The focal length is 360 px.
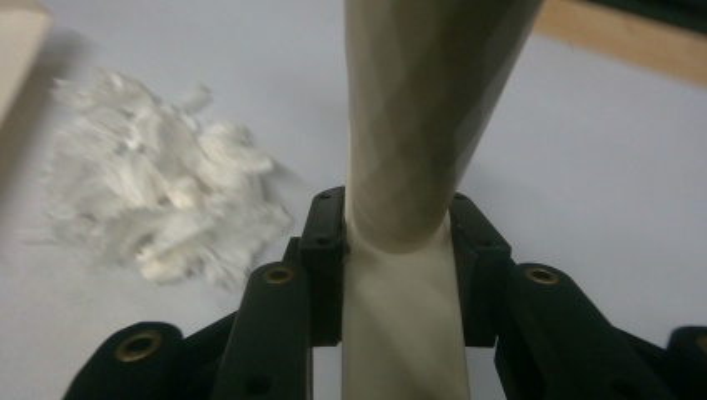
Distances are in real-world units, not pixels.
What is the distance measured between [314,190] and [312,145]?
0.032 m

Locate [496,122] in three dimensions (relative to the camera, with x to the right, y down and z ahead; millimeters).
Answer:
(92, -50, 232)

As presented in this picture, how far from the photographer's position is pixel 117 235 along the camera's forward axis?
0.183 meters

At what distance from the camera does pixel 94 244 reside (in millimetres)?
183

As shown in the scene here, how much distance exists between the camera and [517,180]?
0.209 metres

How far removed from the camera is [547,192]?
8.09 inches

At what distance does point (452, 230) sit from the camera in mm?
89

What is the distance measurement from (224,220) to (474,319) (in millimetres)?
151

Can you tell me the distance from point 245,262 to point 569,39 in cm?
31.5

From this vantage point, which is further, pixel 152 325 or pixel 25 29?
pixel 25 29

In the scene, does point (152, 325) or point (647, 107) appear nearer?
point (152, 325)

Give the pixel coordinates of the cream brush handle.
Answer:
(421, 125)

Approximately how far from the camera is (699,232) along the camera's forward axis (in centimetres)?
19.3

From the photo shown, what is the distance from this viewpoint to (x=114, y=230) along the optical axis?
0.183m

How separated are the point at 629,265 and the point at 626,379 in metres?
0.172

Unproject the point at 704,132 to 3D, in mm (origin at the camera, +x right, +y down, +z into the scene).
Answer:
(223, -43, 229)

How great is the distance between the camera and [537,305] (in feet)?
0.206

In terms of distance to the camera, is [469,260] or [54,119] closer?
[469,260]
